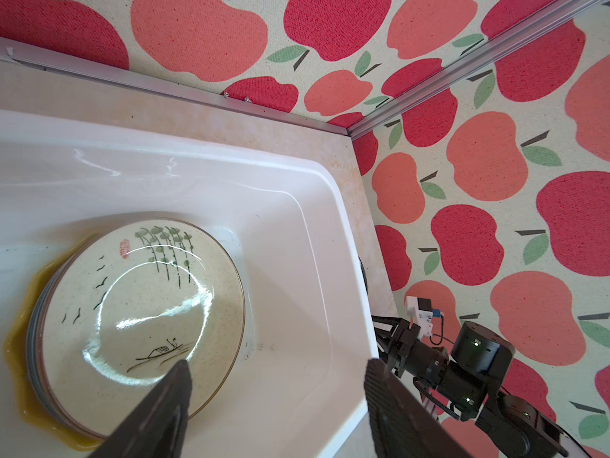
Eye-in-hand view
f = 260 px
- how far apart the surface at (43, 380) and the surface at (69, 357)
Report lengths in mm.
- Approximately 19mm.
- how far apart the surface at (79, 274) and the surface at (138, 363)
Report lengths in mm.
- Approximately 90mm.
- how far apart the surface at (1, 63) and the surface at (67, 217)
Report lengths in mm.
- Approximately 179mm.
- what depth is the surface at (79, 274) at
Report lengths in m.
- Approximately 0.192m.
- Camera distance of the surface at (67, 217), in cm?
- Approximately 19.4cm.
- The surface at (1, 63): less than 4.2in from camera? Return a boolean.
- False
